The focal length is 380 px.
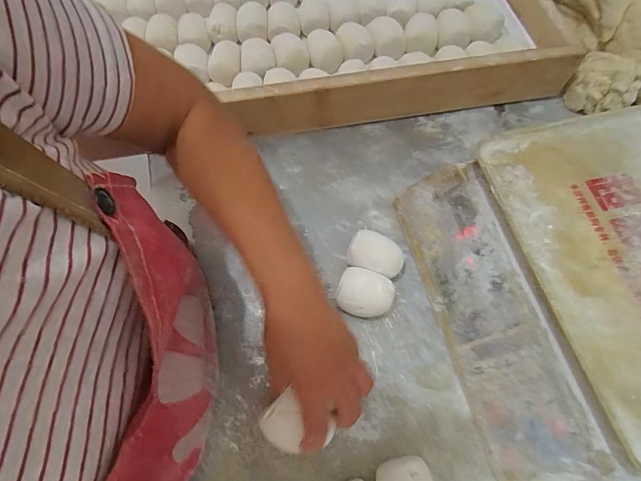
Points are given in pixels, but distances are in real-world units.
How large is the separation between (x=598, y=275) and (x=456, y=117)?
303mm

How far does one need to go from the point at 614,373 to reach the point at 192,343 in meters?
0.366

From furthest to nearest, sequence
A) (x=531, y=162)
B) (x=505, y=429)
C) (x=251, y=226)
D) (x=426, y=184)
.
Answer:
1. (x=426, y=184)
2. (x=531, y=162)
3. (x=505, y=429)
4. (x=251, y=226)

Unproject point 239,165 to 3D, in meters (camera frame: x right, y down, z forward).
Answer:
(-0.069, -0.064, 0.324)

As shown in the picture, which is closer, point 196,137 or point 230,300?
point 196,137

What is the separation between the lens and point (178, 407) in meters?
0.323

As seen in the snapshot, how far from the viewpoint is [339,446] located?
38.2cm

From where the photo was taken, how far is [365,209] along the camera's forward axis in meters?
0.497

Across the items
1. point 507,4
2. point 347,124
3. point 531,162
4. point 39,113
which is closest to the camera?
point 39,113

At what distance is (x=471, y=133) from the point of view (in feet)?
1.802

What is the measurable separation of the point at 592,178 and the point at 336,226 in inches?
11.14

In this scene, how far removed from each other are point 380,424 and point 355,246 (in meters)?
0.188

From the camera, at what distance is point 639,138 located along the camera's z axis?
16.68 inches

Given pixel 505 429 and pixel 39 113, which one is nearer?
pixel 39 113

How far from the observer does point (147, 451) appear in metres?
0.296

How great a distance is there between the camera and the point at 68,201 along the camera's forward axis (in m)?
0.231

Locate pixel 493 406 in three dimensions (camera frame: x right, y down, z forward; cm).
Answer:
(17.0, 16.3, 37.3)

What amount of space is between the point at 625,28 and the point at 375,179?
1.312 feet

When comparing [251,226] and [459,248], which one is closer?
[251,226]

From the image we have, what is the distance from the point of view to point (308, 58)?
1.877ft

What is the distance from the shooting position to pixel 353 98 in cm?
50.2

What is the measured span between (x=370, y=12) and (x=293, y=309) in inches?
20.18

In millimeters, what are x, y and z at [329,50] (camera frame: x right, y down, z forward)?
(13, -280, 558)
